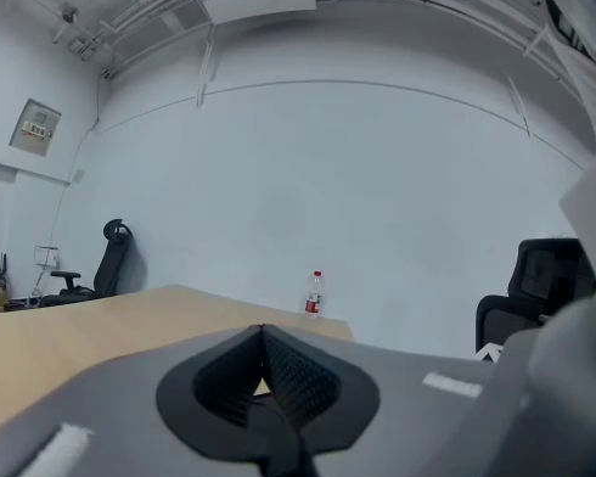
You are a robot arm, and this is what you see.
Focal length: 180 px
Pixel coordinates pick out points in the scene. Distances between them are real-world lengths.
Compute the norm of the vector from pixel <138, 136> to pixel <397, 87>. No need to be exact.
Answer: ~2.11 m
Pixel <138, 136> is how far from the camera? No need to be exact.
Answer: ~1.13 m
Determine the distance from pixel <239, 321> to pixel <327, 93>. No need to be exact.
Answer: ~1.40 m
I want to know how far pixel <106, 269> is from pixel <425, 206>. No need to be exact.
Answer: ~2.09 m
Which is farther away in this picture, pixel <239, 321> or pixel <106, 269>?
Answer: Pixel <106, 269>
distance from camera to pixel <397, 87>? No need to be exact.
Answer: ~0.99 m
I'm checking: pixel <236, 138> further than 0.8 m from the camera?
Answer: Yes
How far from the camera would you say pixel <327, 93> is? No need to be exact.
Answer: ~1.02 m
